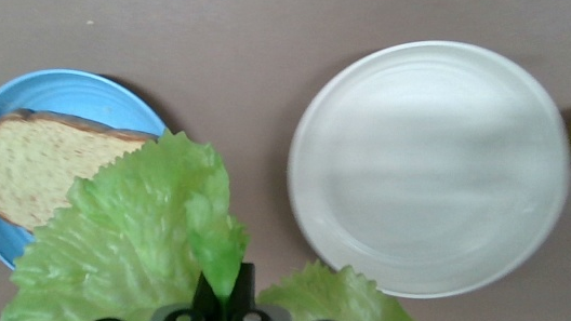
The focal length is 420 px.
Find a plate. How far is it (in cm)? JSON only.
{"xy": [429, 156], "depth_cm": 32.3}
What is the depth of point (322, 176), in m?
0.33
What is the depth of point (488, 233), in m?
0.32
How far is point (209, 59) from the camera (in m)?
0.34
